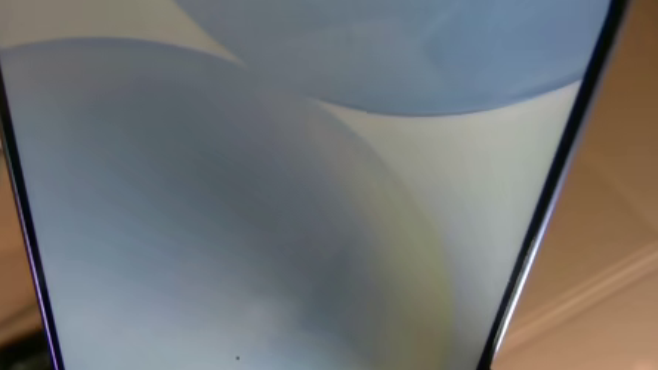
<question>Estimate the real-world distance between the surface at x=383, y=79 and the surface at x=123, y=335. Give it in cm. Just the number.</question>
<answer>6</answer>
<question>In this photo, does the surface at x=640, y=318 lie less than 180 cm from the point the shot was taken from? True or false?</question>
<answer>true</answer>
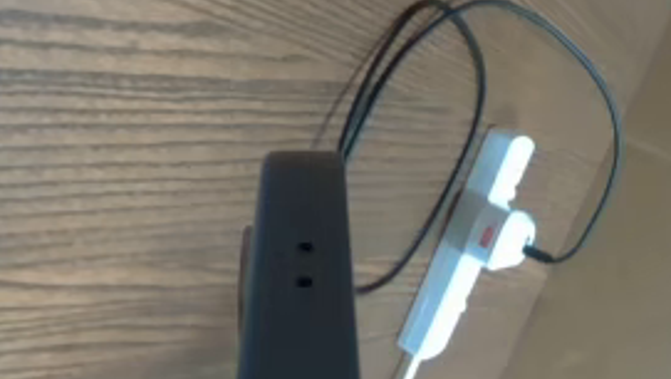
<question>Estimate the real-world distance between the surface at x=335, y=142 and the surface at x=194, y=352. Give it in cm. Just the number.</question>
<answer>14</answer>
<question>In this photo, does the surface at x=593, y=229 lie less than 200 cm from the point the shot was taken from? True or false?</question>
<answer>true</answer>
